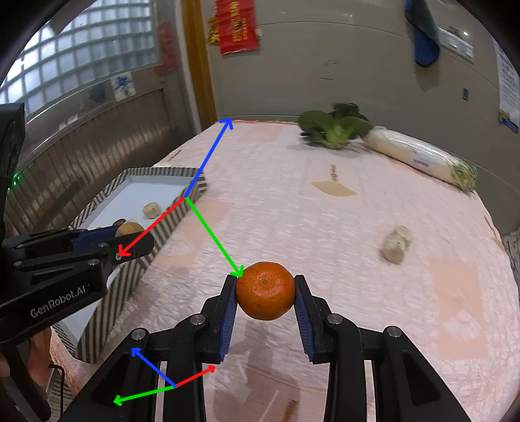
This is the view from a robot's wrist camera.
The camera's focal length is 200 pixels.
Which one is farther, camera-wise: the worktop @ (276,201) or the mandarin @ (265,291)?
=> the worktop
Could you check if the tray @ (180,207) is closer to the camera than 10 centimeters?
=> no
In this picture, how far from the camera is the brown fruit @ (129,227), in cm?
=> approx. 13.5 centimeters
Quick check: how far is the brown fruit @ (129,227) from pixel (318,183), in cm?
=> approx. 28.4 centimeters
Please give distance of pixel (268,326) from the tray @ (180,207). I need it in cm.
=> approx. 19.9 centimeters
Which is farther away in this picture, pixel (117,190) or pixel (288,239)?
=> pixel (117,190)
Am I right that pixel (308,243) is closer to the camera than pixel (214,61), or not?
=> yes
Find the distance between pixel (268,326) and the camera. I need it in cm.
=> approx. 16.9 centimeters
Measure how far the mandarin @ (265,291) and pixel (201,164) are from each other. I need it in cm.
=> approx. 37.0 centimeters
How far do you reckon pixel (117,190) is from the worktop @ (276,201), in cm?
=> approx. 34.8 centimeters
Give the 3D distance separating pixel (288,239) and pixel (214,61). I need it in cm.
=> approx. 81.3 centimeters
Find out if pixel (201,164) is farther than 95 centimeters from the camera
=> no
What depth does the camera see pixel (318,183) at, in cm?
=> approx. 32.1 centimeters
